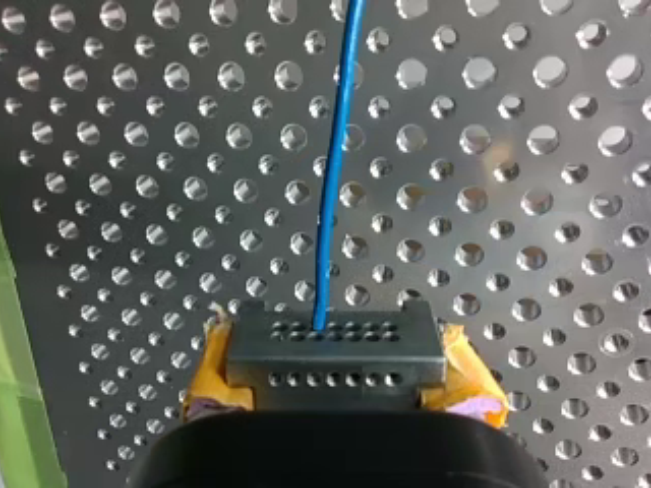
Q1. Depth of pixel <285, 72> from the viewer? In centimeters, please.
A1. 20.1 centimeters

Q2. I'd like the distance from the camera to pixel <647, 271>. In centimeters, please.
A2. 19.8 centimeters

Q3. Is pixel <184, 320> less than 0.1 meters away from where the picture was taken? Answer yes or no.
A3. no

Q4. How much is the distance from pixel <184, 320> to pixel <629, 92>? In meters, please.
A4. 0.183 meters

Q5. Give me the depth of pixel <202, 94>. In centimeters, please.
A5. 21.2 centimeters

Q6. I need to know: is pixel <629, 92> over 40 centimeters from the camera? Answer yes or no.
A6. no

